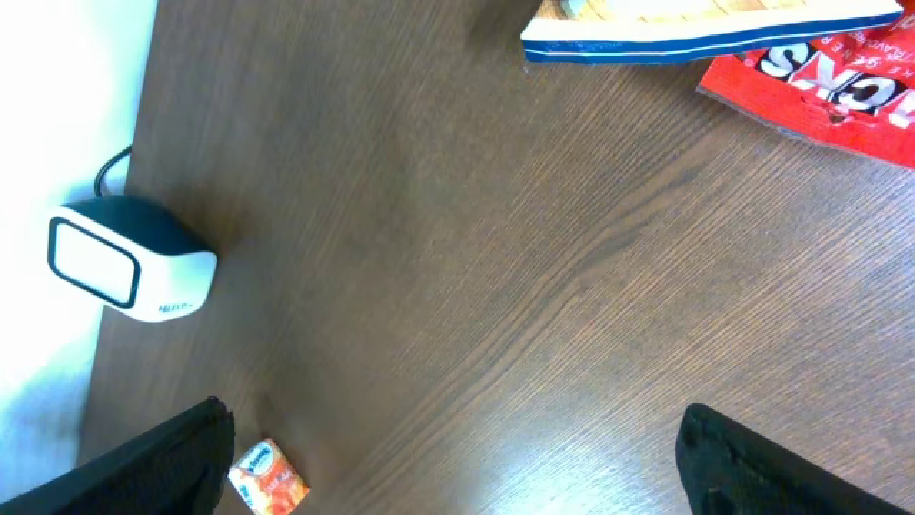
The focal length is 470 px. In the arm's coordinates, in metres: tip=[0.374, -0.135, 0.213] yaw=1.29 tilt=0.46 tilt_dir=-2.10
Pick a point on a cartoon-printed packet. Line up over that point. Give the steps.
Cartoon-printed packet: pixel (827, 87)
Where the gripper would land: (610, 212)
Error right in the image ≈ 0.087 m
Error up in the image ≈ 0.071 m
Image right, in the arm's axes = (cos(yaw), sin(yaw)) = (cos(1.29), sin(1.29)) = (0.277, 0.961)
Image up, in the arm's axes = (-sin(yaw), cos(yaw)) = (-0.961, 0.277)
Move = error right · image right + error up · image up = 0.087 · (0.277, 0.961) + 0.071 · (-0.961, 0.277) = (-0.044, 0.103) m
New position = tip + move = (0.374, -0.135) + (-0.044, 0.103) = (0.330, -0.032) m
Distance to move = √((-0.044)² + 0.103²) = 0.112 m
Already lined up (within 0.02 m)? 0.112 ≥ 0.02, so no
